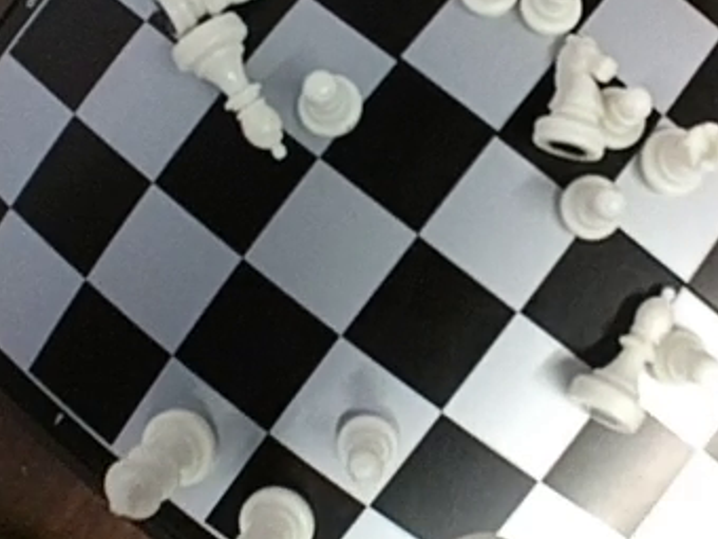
How much distance lies between the surface at (153, 313) and the surface at (315, 17), point to point (millimetres)? Leave out the unit.
Answer: 87
What distance separates the surface at (471, 138) from the camera (millimetres)? Leave out the unit.
Answer: 175
What's the depth of the surface at (552, 60) in this frame (millimetres)? Leave out the unit.
Answer: 173
Please tell me the depth of the surface at (153, 313) as seen from the camera. Answer in millimetres. Leave out the unit.
Answer: 181
Determine the distance from the surface at (402, 108) to the surface at (391, 356). Answer in millimetres. Leave out the unit.
Answer: 62
please estimate depth for the surface at (391, 356)
Answer in millimetres. Leave out the unit.
Answer: 176
